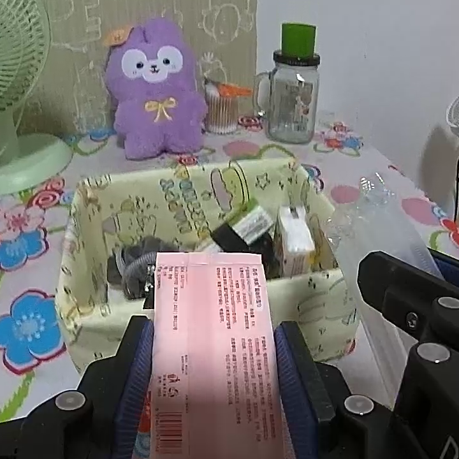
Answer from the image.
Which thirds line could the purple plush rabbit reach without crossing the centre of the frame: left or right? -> left
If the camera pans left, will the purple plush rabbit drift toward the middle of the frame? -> yes
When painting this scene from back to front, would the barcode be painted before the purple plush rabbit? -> no
